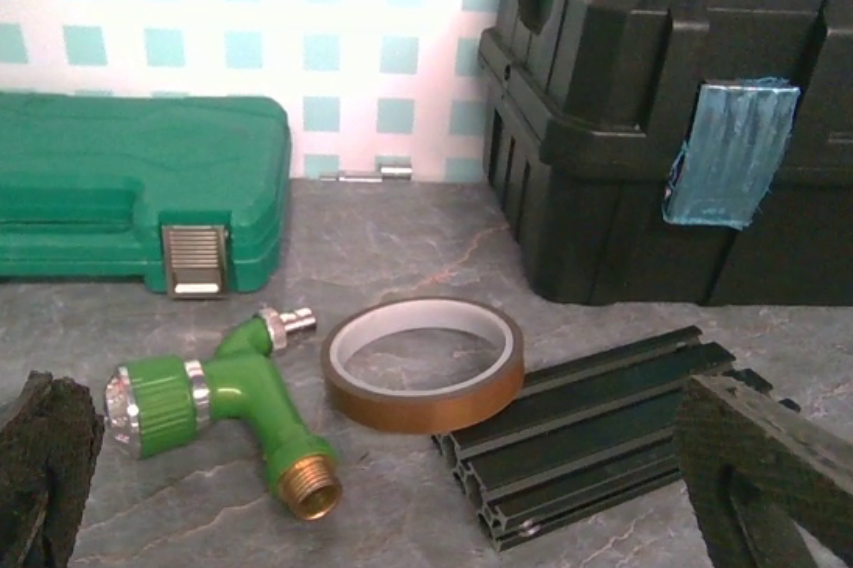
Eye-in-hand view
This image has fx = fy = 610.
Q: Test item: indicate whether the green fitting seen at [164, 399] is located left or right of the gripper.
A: left
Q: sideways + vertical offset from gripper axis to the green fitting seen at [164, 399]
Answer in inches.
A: left by 3.6 / down by 3.7
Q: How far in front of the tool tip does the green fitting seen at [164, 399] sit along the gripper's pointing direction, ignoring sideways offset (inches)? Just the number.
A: 4.4
